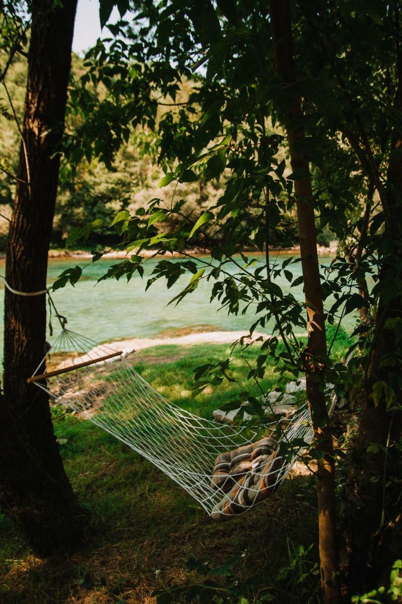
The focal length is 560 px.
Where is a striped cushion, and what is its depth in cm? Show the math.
Pixel: (248, 481)
Endpoints: (216, 521), (274, 441)
Size in the image = sqrt((274 - 216)**2 + (521 - 441)**2) = 99 px
True size ~ 52.9 cm
Depth = focal length * true size / size in the image = 560 * 52.9 / 99 = 299.2 cm
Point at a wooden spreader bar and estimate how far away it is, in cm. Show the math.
Pixel: (72, 367)
Endpoints: (26, 381), (122, 353)
Size in the image = sqrt((122 - 26)**2 + (381 - 353)**2) = 100 px
True size ~ 57.8 cm
Depth = focal length * true size / size in the image = 560 * 57.8 / 100 = 323.7 cm
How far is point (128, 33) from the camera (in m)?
3.781
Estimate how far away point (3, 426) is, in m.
2.983
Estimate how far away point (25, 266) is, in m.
3.355
